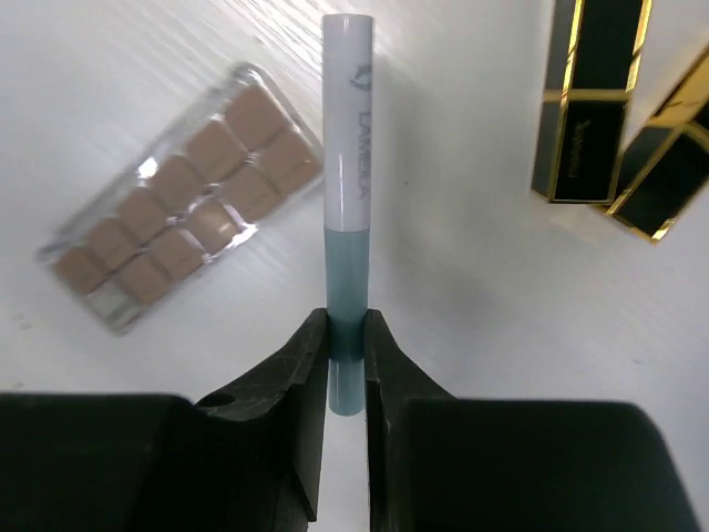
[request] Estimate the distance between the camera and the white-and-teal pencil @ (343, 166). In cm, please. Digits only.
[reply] 11.6
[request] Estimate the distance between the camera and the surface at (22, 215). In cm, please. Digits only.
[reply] 19.2
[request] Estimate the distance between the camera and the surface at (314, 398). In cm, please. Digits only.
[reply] 9.8
